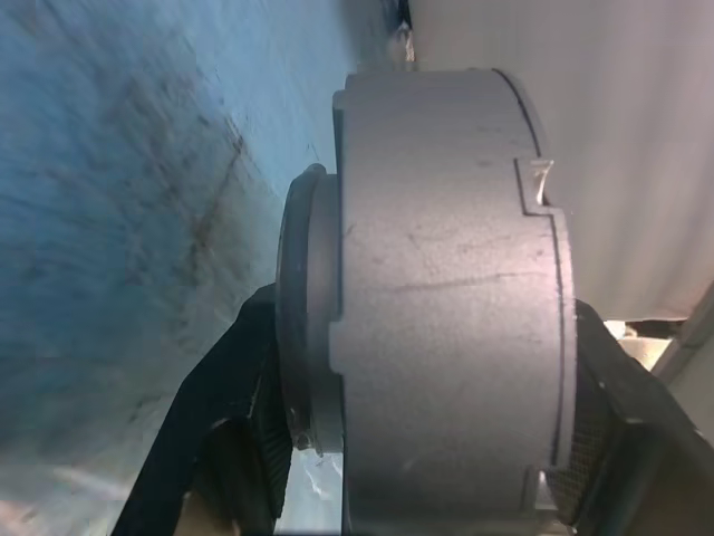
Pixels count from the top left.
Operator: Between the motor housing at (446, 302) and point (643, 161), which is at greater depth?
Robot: Point (643, 161).
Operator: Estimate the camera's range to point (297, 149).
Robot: Approximately 7.7 inches.
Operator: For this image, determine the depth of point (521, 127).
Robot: Approximately 2.7 inches.
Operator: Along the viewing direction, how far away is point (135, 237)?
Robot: Approximately 3.8 inches.
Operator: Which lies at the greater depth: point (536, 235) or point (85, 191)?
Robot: Point (85, 191).
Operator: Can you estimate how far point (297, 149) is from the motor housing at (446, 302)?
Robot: Approximately 6.0 inches.
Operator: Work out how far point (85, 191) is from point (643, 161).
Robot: Approximately 23.7 inches.
